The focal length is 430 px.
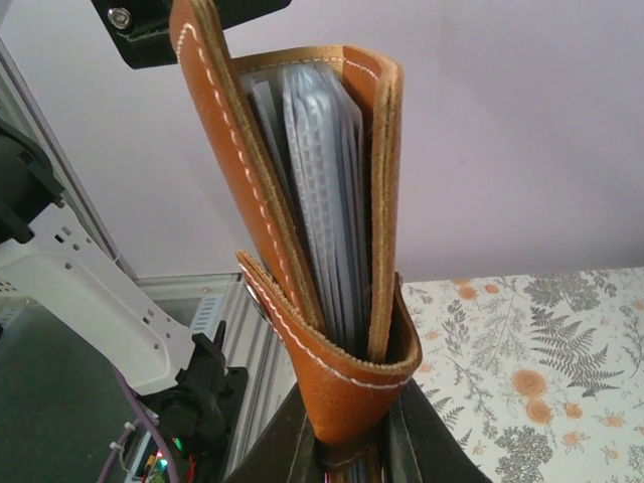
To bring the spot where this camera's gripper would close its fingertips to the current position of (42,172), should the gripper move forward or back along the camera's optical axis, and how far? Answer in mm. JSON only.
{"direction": "forward", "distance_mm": 257}

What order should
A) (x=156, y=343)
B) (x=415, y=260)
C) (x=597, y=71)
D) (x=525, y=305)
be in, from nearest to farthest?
1. (x=156, y=343)
2. (x=597, y=71)
3. (x=525, y=305)
4. (x=415, y=260)

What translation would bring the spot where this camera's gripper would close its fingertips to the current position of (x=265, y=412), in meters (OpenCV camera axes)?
(-0.081, 0.187, 0.469)

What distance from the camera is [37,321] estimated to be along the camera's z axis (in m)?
0.777

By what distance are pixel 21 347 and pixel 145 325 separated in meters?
0.463

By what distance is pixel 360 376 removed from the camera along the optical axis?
0.061 meters

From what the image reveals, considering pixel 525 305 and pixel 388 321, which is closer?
pixel 388 321

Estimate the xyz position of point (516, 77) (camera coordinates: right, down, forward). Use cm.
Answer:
(25.2, -21.1, 54.1)

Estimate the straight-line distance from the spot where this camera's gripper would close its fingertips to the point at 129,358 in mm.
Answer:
381

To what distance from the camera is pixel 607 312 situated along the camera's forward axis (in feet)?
1.946

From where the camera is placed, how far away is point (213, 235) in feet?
2.467

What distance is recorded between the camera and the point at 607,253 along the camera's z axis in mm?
688

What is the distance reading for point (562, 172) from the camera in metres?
0.612

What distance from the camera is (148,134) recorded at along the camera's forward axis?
64.9 cm

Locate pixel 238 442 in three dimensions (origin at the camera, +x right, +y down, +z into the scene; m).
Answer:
(-0.101, 0.246, 0.533)

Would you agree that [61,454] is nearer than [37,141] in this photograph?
Yes

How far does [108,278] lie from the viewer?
15.37 inches

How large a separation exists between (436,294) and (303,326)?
2.126 feet

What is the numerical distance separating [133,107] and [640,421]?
0.760 meters

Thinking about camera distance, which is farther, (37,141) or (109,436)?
(37,141)

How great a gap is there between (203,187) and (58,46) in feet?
0.841

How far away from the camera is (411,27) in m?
0.521

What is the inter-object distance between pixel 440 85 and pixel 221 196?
1.216ft

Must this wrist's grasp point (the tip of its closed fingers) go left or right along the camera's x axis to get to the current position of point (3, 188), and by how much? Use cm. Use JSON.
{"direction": "left", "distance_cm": 23.5}

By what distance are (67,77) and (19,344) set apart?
1.441 ft

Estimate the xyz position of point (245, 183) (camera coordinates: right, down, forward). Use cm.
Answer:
(-1.0, -0.8, 6.0)

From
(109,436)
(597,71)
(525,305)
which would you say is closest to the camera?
(597,71)
